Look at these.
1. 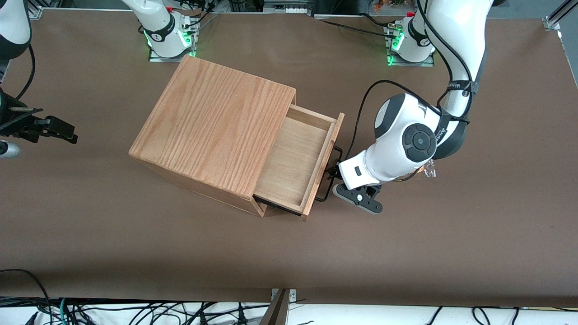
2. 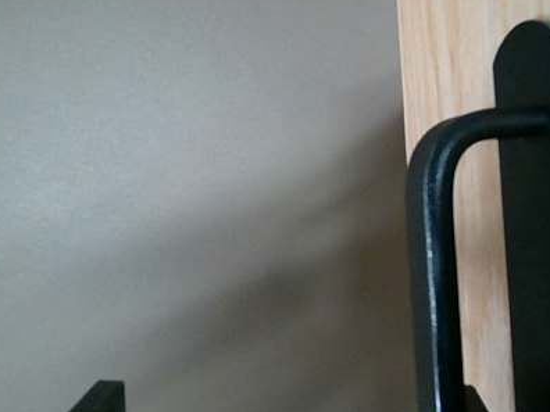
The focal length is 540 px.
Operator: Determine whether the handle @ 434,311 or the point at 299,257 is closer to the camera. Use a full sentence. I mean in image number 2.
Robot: The nearer to the camera, of the handle @ 434,311 and the point at 299,257, is the handle @ 434,311.
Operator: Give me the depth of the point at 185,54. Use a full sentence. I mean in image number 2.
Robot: The camera sees the point at 185,54 at a depth of 35.1 cm.
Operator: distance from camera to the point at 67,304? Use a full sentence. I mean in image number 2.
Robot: The camera is separated from the point at 67,304 by 34.9 cm.
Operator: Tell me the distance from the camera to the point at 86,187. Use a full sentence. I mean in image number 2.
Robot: From where the picture was taken, the point at 86,187 is about 34.7 cm away.
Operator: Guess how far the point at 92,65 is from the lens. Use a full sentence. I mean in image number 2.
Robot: The point at 92,65 sits 34.2 cm from the camera.
